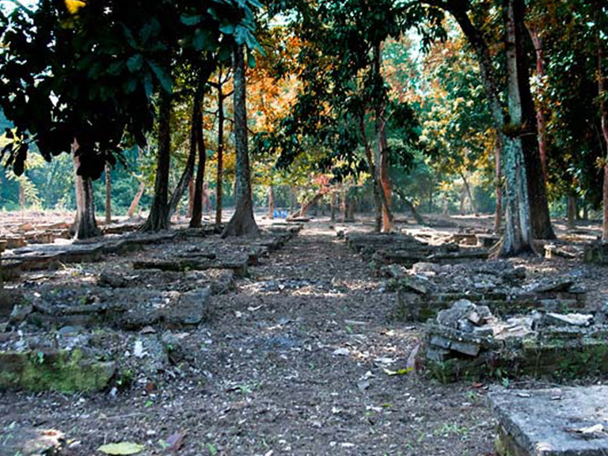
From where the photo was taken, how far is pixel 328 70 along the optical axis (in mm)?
15530

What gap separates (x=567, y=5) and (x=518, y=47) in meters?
2.64

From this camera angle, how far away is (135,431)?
3385 millimetres

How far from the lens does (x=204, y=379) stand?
14.8 feet

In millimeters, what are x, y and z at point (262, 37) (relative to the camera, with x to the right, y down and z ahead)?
(-1386, -6375, 19135)

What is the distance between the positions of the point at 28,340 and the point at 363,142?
15.5 metres

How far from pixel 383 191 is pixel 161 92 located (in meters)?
14.5

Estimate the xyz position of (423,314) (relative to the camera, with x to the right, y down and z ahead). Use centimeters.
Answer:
(134, 97, 638)

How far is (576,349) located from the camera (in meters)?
4.27

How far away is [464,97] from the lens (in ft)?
75.1

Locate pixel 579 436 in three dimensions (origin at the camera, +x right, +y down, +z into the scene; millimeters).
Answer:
(1186, 899, 2438)

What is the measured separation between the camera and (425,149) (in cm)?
1555

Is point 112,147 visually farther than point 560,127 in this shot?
No

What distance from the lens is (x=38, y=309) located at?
571 centimetres

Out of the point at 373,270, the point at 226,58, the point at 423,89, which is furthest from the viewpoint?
the point at 423,89

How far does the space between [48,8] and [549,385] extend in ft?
18.7

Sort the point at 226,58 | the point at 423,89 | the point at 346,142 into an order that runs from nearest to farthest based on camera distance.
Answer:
the point at 226,58 → the point at 346,142 → the point at 423,89

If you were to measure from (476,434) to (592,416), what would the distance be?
80 centimetres

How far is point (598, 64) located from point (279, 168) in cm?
849

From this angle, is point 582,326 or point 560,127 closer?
point 582,326

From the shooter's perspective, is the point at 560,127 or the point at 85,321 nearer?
the point at 85,321

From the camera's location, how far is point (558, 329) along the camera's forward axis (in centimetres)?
451

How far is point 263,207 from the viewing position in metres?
63.7
